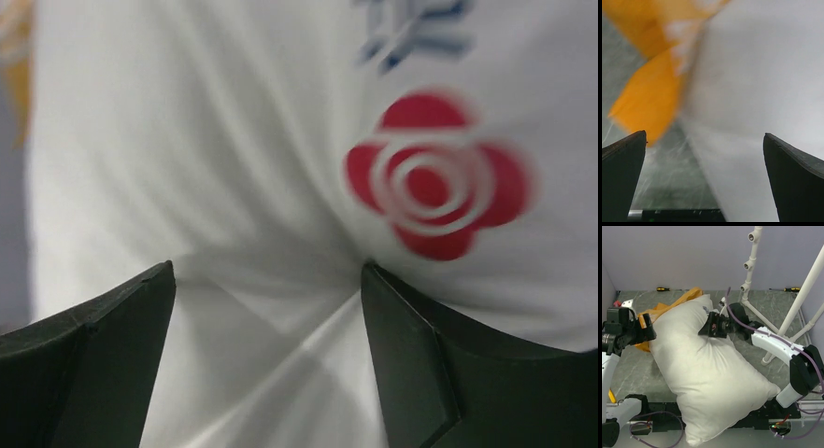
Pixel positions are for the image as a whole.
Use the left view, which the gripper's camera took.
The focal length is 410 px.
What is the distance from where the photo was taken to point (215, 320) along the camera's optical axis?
0.523 ft

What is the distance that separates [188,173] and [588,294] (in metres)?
0.135

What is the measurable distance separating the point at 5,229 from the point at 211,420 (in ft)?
2.117

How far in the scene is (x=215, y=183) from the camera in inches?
6.02

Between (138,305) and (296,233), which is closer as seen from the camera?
(138,305)

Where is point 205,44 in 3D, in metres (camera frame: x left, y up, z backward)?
(0.036, 0.068, -0.151)

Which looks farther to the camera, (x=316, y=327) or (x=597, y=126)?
(x=316, y=327)

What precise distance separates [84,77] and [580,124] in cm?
19.3

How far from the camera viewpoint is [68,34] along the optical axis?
0.188 metres

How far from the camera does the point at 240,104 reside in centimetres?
14.7

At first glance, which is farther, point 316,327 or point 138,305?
point 316,327

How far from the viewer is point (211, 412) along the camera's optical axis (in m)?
0.160

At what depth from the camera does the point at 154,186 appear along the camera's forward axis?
0.542ft

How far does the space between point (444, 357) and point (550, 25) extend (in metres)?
0.084

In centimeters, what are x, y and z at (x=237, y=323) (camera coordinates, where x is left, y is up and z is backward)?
(2.4, -3.9, -15.7)

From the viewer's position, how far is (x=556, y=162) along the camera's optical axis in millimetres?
105

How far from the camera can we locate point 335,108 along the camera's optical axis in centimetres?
13.0
